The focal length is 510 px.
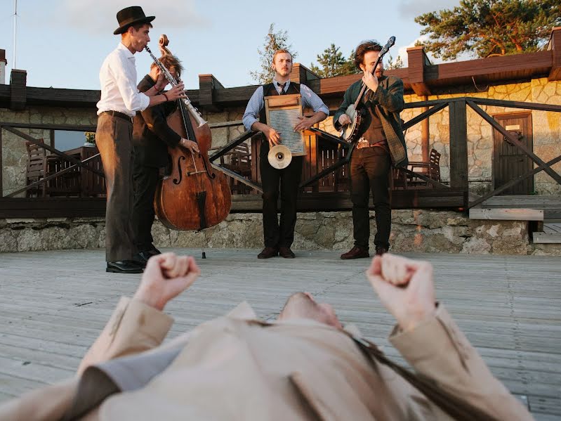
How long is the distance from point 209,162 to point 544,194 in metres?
7.99

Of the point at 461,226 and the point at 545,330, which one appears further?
the point at 461,226

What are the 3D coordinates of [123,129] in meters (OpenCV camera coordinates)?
(-1.20, -0.62, 3.88)

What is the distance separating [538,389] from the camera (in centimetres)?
132

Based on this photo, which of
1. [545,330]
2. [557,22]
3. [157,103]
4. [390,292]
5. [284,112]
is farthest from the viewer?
[557,22]

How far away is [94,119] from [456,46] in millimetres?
11228

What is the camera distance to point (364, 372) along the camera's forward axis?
762mm

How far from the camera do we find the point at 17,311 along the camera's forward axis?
8.17 feet

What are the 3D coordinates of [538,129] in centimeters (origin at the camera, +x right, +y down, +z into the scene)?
(505, -158, 990)

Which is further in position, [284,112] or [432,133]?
[432,133]

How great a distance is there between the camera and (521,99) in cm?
994

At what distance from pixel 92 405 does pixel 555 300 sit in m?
2.51

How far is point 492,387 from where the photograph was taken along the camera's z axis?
77cm

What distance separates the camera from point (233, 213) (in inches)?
249

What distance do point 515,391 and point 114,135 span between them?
3299 millimetres

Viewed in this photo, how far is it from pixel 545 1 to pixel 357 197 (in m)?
13.0

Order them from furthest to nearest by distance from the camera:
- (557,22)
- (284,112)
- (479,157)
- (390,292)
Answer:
(557,22) → (479,157) → (284,112) → (390,292)

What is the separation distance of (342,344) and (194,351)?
24cm

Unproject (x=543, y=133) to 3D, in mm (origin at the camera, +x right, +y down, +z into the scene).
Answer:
(5108, -1502, 9863)

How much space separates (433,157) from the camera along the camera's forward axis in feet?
28.1

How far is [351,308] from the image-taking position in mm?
2408

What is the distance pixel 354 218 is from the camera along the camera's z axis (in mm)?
4722

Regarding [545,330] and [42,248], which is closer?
[545,330]
